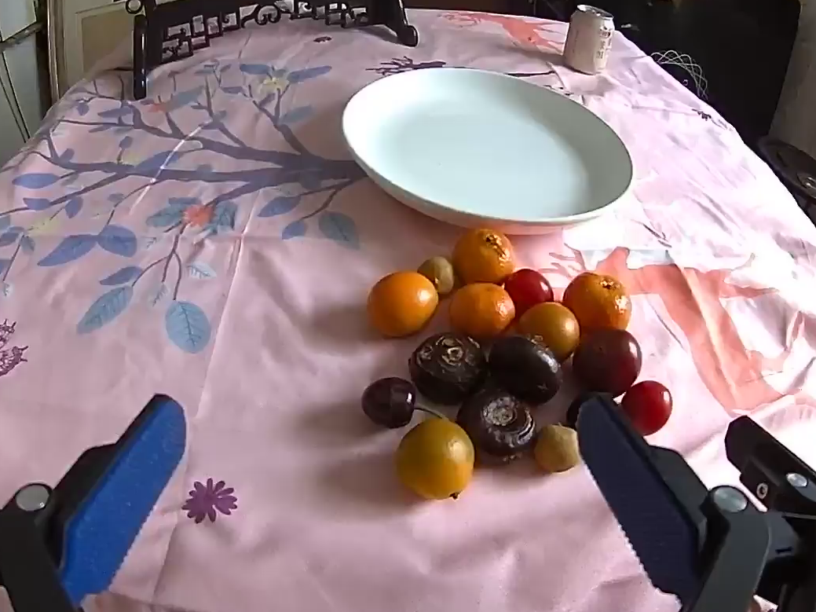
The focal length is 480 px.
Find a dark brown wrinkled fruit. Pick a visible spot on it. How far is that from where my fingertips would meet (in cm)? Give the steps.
Where the fingertips would meet: pixel (378, 384), depth ≈ 13.1 cm
Dark brown wrinkled fruit: pixel (447, 364), depth ≈ 24.5 cm
Ahead = object depth - fingertip depth = 24.5 - 13.1 = 11.4 cm
Right of the fingertips ≈ 3.5 cm
Down from the fingertips ≈ 2.0 cm
Distance = √(ahead² + right² + down²) = √(11.4² + 3.5² + 2.0²) = 12.1 cm
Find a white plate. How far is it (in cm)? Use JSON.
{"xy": [473, 148], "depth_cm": 42.2}
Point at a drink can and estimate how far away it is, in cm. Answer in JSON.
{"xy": [590, 31], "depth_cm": 56.1}
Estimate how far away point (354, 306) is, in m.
0.297
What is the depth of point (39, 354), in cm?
25.2
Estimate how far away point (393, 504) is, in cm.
20.5
